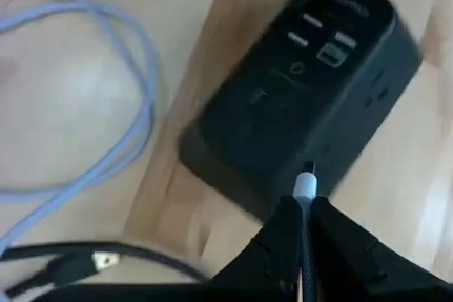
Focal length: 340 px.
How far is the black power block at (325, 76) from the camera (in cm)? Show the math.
Actual size ≈ 12.3 cm
Opposite edges: (229, 197), (387, 0)
Size in the image = √((387 - 229)² + (197 - 0)²) = 253 px
Distance = focal length × actual size / size in the image = 340 × 12.3 / 253 = 16.5 cm
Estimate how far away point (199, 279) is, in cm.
20.1
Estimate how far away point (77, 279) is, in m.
0.181
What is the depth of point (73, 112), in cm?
18.3
